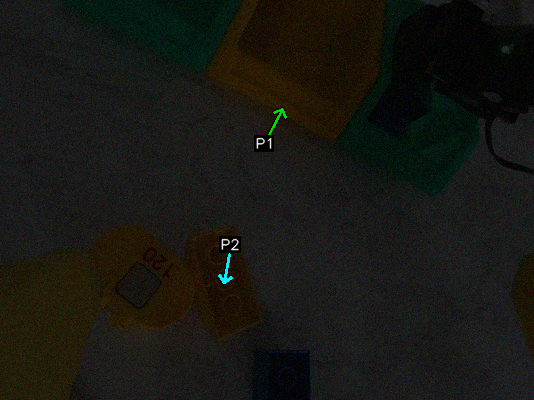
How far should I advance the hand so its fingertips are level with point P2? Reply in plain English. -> Roughly 0.117 metres ahead of the tips.
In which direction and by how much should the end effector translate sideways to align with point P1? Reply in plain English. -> Roughly 0.021 metres left for point P1.
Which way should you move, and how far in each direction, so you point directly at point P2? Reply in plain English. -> I'd say 0.053 metres left and 0.134 metres down.
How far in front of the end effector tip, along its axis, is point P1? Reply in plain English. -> It's 0.235 metres.
